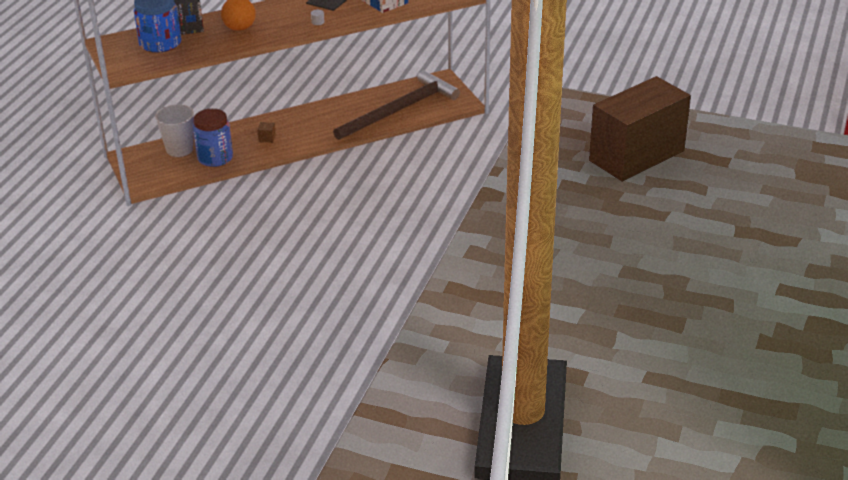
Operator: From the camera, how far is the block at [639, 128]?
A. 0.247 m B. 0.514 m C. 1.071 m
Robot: C. 1.071 m
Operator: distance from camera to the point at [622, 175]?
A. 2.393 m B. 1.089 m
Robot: B. 1.089 m
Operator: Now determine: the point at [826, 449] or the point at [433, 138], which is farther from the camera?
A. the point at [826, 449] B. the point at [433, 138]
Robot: B. the point at [433, 138]
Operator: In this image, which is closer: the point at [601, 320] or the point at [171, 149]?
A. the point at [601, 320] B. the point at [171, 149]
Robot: A. the point at [601, 320]
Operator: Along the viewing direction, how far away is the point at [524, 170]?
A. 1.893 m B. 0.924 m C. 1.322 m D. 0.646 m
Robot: D. 0.646 m
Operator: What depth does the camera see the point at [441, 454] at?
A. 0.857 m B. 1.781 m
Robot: A. 0.857 m
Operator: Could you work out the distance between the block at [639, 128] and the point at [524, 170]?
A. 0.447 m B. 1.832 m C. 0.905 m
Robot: A. 0.447 m
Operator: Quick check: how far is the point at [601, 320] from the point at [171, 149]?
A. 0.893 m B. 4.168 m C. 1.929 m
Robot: C. 1.929 m
